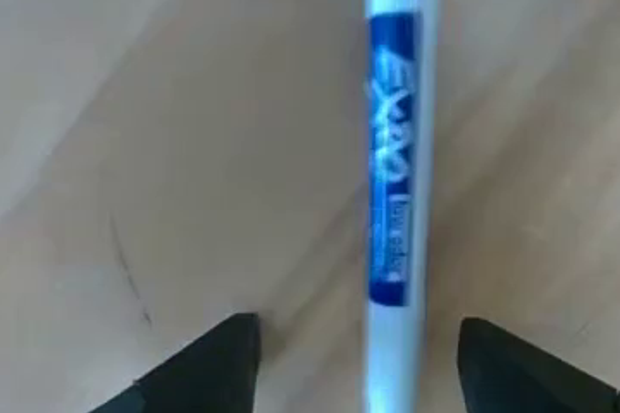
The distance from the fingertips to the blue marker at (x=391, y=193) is 3.6 cm.
